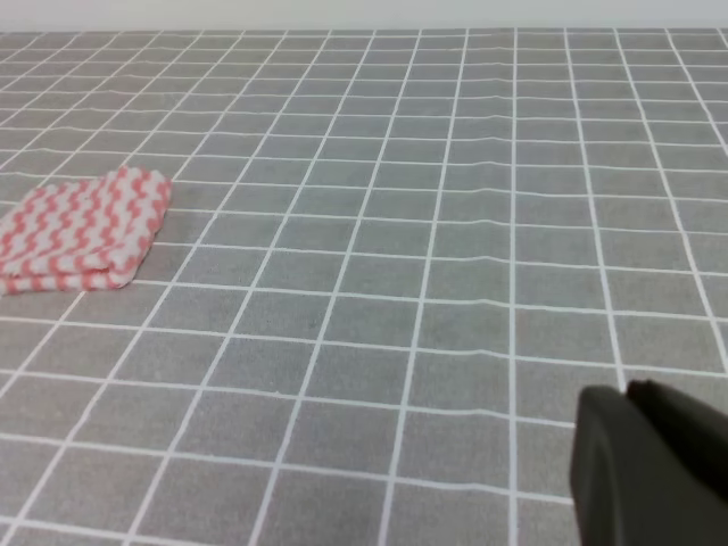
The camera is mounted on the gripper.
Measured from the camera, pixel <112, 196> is 44.5 cm away.
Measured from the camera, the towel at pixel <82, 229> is 42.5 cm away.
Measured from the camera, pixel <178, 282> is 39.2 cm away.
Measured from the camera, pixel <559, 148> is 49.5 cm away.
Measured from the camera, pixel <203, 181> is 48.8 cm away.
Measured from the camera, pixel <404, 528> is 25.8 cm away.
